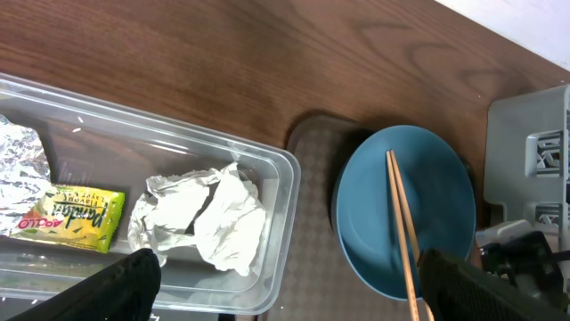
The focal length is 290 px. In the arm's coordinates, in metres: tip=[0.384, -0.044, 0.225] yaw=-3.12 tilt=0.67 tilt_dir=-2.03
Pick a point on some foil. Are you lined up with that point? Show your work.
Foil: pixel (24, 166)
Where the gripper would land, going straight down: (214, 219)
Error right in the image ≈ -0.161 m
Error up in the image ≈ 0.045 m
Image right, in the arm's axes = (cos(yaw), sin(yaw)) = (cos(-3.12), sin(-3.12)) = (-1.000, -0.022)
Image up, in the arm's axes = (-sin(yaw), cos(yaw)) = (0.022, -1.000)
Move = error right × image right + error up × image up = -0.161 × (-1.000, -0.022) + 0.045 × (0.022, -1.000) = (0.162, -0.041) m
Target = tip + move = (0.384, -0.044) + (0.162, -0.041) = (0.546, -0.085) m
Length of the move = √(0.162² + (-0.041)²) = 0.167 m
Lined up (within 0.02 m)? 0.167 ≥ 0.02, so no
